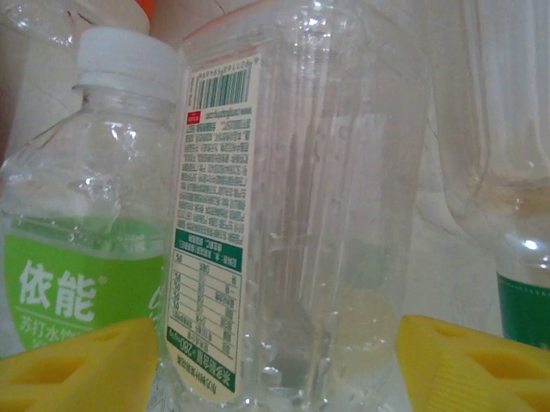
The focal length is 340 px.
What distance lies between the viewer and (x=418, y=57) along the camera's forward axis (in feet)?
0.391

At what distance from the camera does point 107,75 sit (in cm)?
10.5

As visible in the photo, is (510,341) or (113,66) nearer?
(510,341)

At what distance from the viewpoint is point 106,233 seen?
100mm

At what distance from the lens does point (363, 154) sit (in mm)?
124

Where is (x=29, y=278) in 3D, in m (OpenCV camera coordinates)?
(-0.068, 0.020, 0.094)

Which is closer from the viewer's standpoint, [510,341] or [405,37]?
[510,341]

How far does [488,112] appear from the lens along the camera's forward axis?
0.376 ft

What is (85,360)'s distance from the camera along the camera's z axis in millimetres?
68

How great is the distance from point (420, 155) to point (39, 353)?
0.124 m

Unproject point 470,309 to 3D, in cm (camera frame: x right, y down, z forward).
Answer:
(7.1, 3.6, 11.9)

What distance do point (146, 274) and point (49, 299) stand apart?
0.087 feet

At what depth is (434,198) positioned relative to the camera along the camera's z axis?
4.72 inches

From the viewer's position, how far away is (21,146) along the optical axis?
16.2 cm

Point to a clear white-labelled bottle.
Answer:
(292,215)

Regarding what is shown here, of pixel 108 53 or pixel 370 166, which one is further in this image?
pixel 370 166

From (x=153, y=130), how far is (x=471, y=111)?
0.365 ft

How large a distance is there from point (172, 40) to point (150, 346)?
0.119m
